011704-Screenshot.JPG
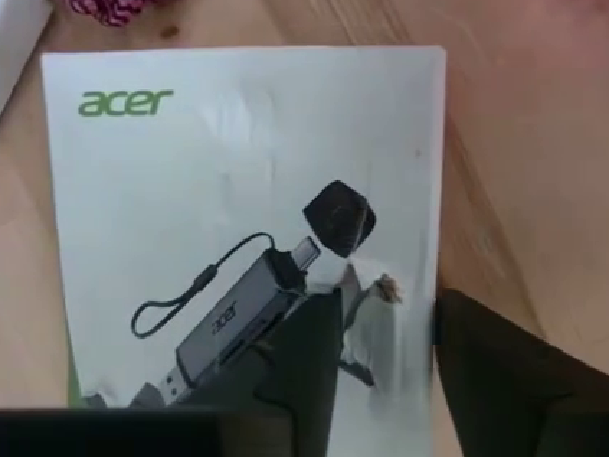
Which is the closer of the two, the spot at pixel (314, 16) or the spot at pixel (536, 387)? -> The spot at pixel (536, 387).
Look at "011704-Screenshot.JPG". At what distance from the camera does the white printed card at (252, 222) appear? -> Approximately 10.7 centimetres.
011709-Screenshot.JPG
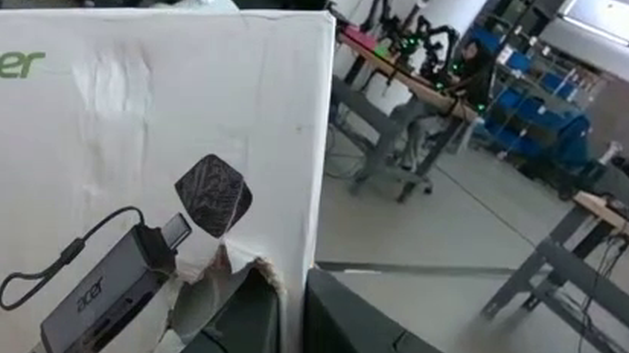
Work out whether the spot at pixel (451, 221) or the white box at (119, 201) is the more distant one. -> The spot at pixel (451, 221).
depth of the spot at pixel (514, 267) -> Approximately 374.4 centimetres.
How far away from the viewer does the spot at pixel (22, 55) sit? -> Approximately 9.1 centimetres.
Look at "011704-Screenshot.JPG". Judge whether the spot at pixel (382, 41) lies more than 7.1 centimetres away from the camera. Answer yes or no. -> Yes.
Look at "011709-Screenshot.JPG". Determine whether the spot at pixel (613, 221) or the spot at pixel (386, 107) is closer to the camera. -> The spot at pixel (613, 221).
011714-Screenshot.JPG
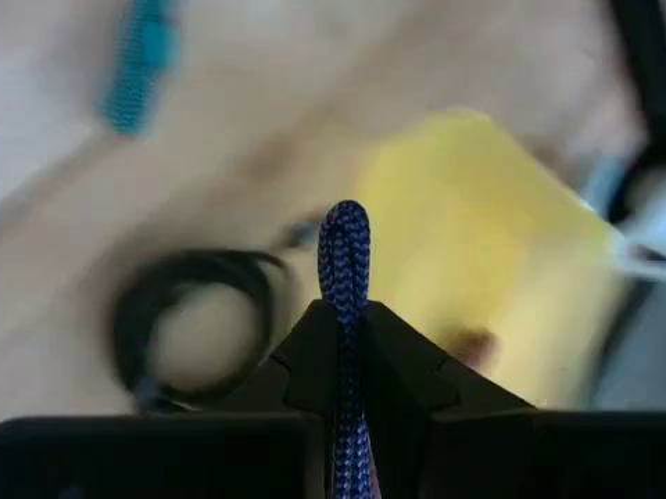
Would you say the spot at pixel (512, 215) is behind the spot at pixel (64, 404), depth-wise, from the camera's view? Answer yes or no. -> Yes.
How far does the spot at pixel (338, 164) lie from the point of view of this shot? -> Approximately 26.1 centimetres.
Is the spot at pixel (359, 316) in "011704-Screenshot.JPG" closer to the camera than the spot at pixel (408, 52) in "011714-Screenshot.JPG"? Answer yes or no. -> Yes.
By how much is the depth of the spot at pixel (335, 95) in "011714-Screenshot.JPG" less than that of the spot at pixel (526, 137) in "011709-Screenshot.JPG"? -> 514.4 centimetres.
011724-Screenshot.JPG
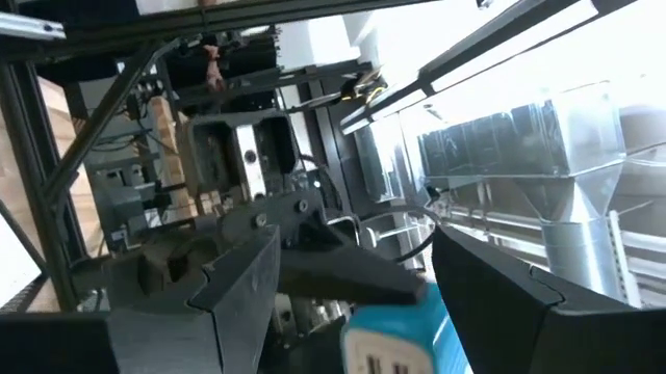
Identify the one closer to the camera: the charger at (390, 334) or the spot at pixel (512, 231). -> The charger at (390, 334).
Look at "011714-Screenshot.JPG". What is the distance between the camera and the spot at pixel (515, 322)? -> Approximately 36.6 centimetres.
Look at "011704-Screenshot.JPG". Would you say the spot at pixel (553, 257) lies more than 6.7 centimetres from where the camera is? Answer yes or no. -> Yes.
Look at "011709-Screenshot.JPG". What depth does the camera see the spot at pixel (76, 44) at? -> Approximately 9.2 centimetres.
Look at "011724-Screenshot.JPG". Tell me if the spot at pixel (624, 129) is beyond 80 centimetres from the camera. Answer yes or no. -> Yes.
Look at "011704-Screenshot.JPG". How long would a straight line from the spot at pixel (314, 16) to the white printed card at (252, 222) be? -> Approximately 4.7 centimetres.
